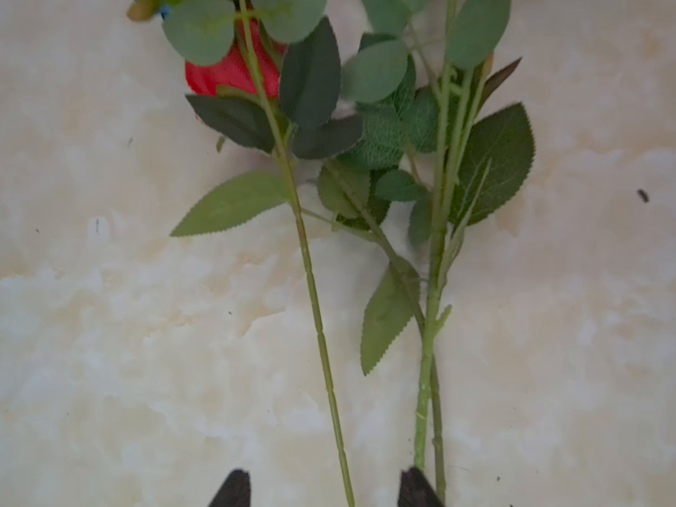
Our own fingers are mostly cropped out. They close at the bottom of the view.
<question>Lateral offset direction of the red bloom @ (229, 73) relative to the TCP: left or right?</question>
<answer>Left</answer>
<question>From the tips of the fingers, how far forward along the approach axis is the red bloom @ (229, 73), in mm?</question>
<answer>131 mm</answer>
